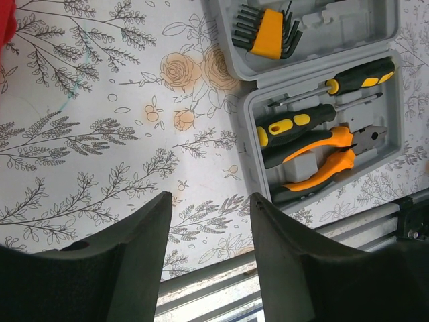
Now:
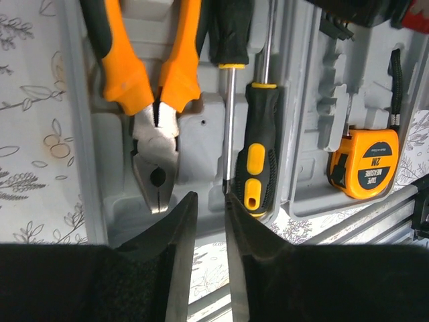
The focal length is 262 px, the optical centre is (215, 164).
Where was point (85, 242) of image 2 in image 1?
[152, 187]
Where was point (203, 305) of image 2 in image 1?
[223, 269]
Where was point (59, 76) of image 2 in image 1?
[163, 70]
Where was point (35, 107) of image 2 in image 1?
[146, 86]
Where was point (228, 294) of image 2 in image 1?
[243, 265]
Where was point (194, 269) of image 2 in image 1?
[220, 232]
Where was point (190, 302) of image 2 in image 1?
[213, 262]
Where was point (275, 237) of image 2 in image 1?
on the gripper
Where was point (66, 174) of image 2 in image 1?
[152, 133]
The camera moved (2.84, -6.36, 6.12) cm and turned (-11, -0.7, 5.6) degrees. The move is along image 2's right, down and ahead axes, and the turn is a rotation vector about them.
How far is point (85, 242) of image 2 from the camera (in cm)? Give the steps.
In image 1: (152, 187)
Lens distortion: small
Corrected for the turn = (152, 187) rotated by (11, 0.7, -5.6) degrees = (155, 143)
Shift in y = 143 - 242 = -99 px
Pixels from centre = 143 - 164 = -21 px
Depth = (focal length × move down - pixels from centre × move ahead) / shift = (262 × (-6.36) - (-21) × 6.12) / (-99) = (-1666.32 - (-128.52)) / (-99) = -1537.8 / (-99) = 15.5 cm
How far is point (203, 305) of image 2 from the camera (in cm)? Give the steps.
In image 1: (223, 269)
Lens distortion: small
Corrected for the turn = (223, 269) rotated by (11, 0.7, -5.6) degrees = (233, 213)
Shift in y = 213 - 305 = -92 px
Pixels from centre = 213 - 164 = 49 px
Depth = (focal length × move down - pixels from centre × move ahead) / shift = (262 × (-6.36) - 49 × 6.12) / (-92) = (-1666.32 - 299.88) / (-92) = -1966.2 / (-92) = 21.4 cm
